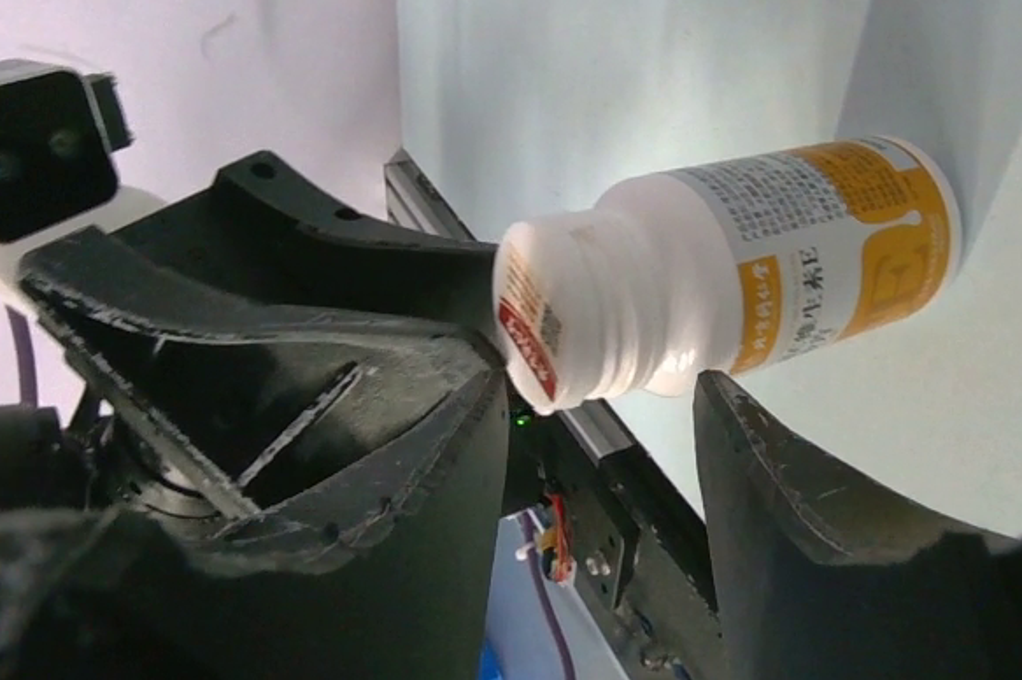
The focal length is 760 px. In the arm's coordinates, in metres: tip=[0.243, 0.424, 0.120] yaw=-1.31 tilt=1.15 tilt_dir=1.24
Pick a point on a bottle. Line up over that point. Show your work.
Bottle: pixel (735, 260)
Spot straight below the gripper: (631, 376)
Gap right in the picture: about -0.001 m
Gap up in the picture: about 0.021 m
Picture right, in the arm's axes = (cos(yaw), sin(yaw)) = (cos(-1.31), sin(-1.31)) = (0.258, -0.966)
Picture up, in the arm's axes = (-sin(yaw), cos(yaw)) = (0.966, 0.258)
Move = gap right * picture right + gap up * picture up = -0.001 * (0.258, -0.966) + 0.021 * (0.966, 0.258) = (0.020, 0.006) m
Goal = tip + move = (0.243, 0.424) + (0.020, 0.006) = (0.263, 0.430) m
Length of the move = sqrt(0.020^2 + 0.006^2) = 0.021 m
Already lined up (within 0.02 m)? 0.021 >= 0.02, so no
